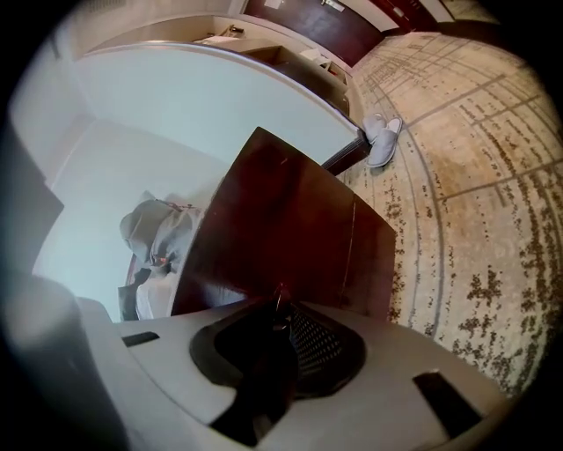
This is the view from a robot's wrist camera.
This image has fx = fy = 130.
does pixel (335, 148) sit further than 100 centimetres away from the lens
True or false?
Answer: False
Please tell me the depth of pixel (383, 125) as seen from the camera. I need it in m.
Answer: 0.394 metres
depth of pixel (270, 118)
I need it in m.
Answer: 0.508 metres
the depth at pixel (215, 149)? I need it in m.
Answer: 0.767 metres
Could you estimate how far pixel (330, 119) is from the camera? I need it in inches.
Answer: 17.4 inches
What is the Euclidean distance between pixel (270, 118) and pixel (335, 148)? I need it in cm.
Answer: 33.8 centimetres
